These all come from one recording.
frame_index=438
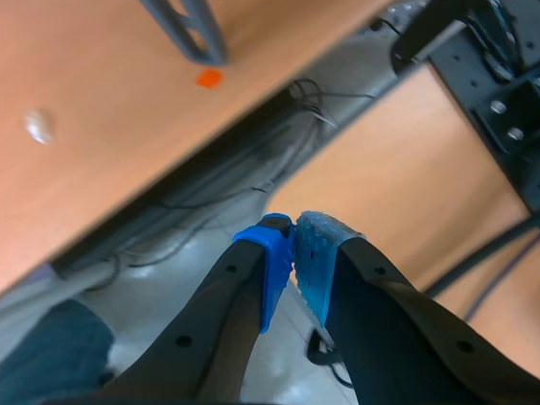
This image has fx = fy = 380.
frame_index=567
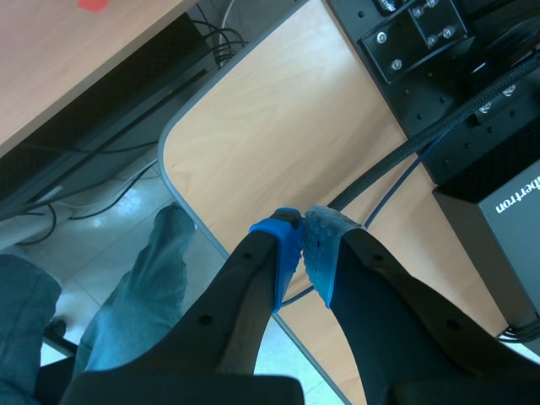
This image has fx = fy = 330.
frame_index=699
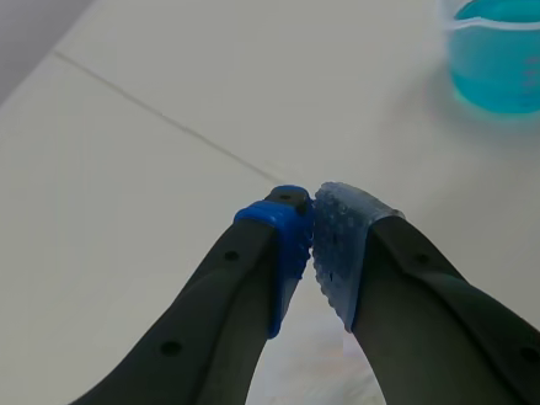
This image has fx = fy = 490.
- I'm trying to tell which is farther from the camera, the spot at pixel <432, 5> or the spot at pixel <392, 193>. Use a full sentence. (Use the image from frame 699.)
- Measured from the camera, the farther of the spot at pixel <432, 5> and the spot at pixel <392, 193> is the spot at pixel <432, 5>.
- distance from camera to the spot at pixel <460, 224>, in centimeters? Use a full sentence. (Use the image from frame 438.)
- The depth of the spot at pixel <460, 224> is 38.3 centimeters.
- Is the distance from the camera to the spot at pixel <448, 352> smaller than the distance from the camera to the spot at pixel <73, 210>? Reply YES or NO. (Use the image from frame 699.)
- YES
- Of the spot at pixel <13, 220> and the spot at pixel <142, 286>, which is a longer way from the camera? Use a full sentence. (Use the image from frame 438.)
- Between the spot at pixel <13, 220> and the spot at pixel <142, 286>, the object deeper in the scene is the spot at pixel <142, 286>.
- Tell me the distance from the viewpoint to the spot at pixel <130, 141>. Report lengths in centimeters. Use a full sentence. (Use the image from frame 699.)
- As far as I can tell, the spot at pixel <130, 141> is 37.8 centimeters from the camera.
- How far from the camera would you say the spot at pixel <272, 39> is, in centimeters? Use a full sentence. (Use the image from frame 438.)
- The distance from the camera to the spot at pixel <272, 39> is 39.3 centimeters.
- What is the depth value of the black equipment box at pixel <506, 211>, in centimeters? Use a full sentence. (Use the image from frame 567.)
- The distance between the lens and the black equipment box at pixel <506, 211> is 31.4 centimeters.
